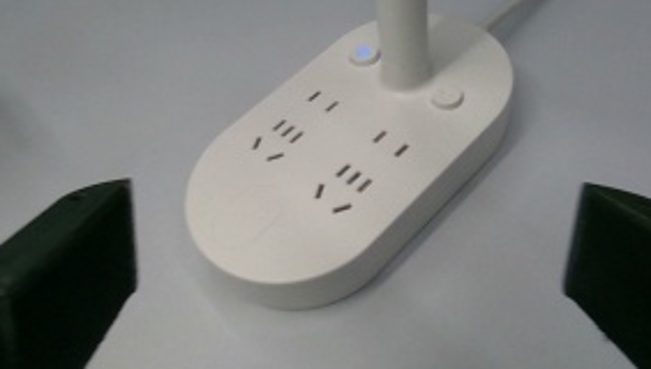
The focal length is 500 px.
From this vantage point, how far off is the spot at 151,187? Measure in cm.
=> 27.8 cm
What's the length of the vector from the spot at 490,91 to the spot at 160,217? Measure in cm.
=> 17.8 cm
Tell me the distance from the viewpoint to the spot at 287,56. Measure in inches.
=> 12.5 in
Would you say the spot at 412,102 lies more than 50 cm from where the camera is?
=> nope
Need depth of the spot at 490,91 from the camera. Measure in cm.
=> 23.3 cm
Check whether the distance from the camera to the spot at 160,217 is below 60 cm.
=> yep
